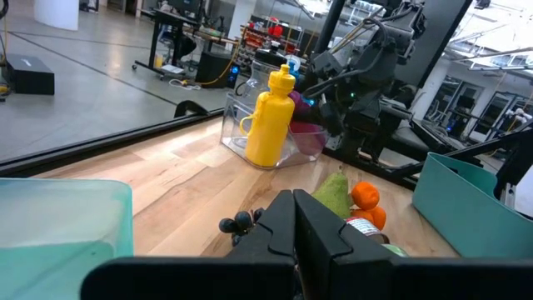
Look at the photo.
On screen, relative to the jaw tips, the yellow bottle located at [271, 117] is higher.
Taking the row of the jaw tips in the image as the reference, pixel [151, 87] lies above it.
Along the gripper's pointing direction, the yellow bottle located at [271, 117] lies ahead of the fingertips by 15.3 in.
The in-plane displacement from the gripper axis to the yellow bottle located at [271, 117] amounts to 0.3 in to the left and 2.1 in down.
